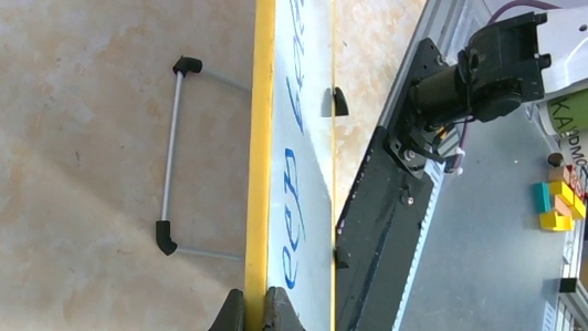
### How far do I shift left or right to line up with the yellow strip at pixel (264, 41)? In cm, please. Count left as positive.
-0.2

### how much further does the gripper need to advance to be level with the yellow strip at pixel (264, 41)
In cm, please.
6.8

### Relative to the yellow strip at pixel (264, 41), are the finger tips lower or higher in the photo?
lower

